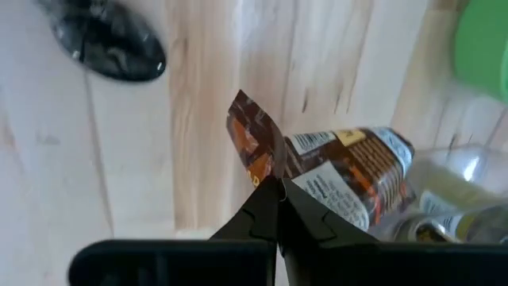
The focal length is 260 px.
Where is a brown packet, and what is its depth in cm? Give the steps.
Position in the image: (348, 165)
Endpoints: (234, 143), (403, 186)
Apparent size = √((403 - 234)² + (186 - 143)²) = 174 px
Actual size ≈ 9.2 cm
Distance from the camera = focal length × actual size / apparent size = 260 × 9.2 / 174 = 13.7 cm
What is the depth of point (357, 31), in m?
0.17
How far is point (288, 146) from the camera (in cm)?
12.9
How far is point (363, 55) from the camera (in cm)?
18.3
